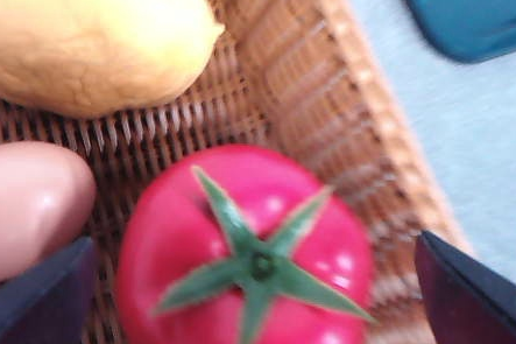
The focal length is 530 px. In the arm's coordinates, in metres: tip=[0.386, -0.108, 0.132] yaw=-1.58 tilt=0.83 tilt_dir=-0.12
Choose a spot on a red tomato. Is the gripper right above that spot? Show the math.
Red tomato: pixel (246, 273)
Spot straight below the gripper: (253, 267)
Gap right in the image ~ -0.002 m
Gap up in the image ~ -0.001 m
Image right, in the arm's axes = (cos(yaw), sin(yaw)) = (cos(-1.58), sin(-1.58)) = (-0.009, -1.000)
Image up, in the arm's axes = (-sin(yaw), cos(yaw)) = (1.000, -0.009)
Move = gap right * image right + gap up * image up = -0.002 * (-0.009, -1.000) + (-0.001) * (1.000, -0.009) = (-0.001, 0.002) m
Target = tip + move = (0.386, -0.108) + (-0.001, 0.002) = (0.385, -0.106) m
Distance to move = sqrt((-0.001)**2 + 0.002**2) = 0.002 m
Lined up (within 0.02 m)? 0.002 < 0.02, so yes
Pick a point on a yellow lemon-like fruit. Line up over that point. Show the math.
Yellow lemon-like fruit: pixel (73, 22)
Spot straight below the gripper: (253, 267)
Gap right in the image ~ -0.059 m
Gap up in the image ~ 0.081 m
Image right, in the arm's axes = (cos(yaw), sin(yaw)) = (cos(-1.58), sin(-1.58)) = (-0.009, -1.000)
Image up, in the arm's axes = (-sin(yaw), cos(yaw)) = (1.000, -0.009)
Move = gap right * image right + gap up * image up = -0.059 * (-0.009, -1.000) + 0.081 * (1.000, -0.009) = (0.082, 0.058) m
Target = tip + move = (0.386, -0.108) + (0.082, 0.058) = (0.468, -0.050) m
Distance to move = sqrt(0.082**2 + 0.058**2) = 0.100 m
Lined up before the move (within 0.02 m)? 0.100 >= 0.02, so no
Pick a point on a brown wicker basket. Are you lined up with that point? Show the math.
Brown wicker basket: pixel (324, 63)
Spot straight below the gripper: (253, 267)
Gap right in the image ~ 0.030 m
Gap up in the image ~ 0.082 m
Image right, in the arm's axes = (cos(yaw), sin(yaw)) = (cos(-1.58), sin(-1.58)) = (-0.009, -1.000)
Image up, in the arm's axes = (-sin(yaw), cos(yaw)) = (1.000, -0.009)
Move = gap right * image right + gap up * image up = 0.030 * (-0.009, -1.000) + 0.082 * (1.000, -0.009) = (0.082, -0.031) m
Target = tip + move = (0.386, -0.108) + (0.082, -0.031) = (0.468, -0.139) m
Distance to move = sqrt(0.082**2 + (-0.031)**2) = 0.088 m
Lined up (within 0.02 m)? 0.088 >= 0.02, so no
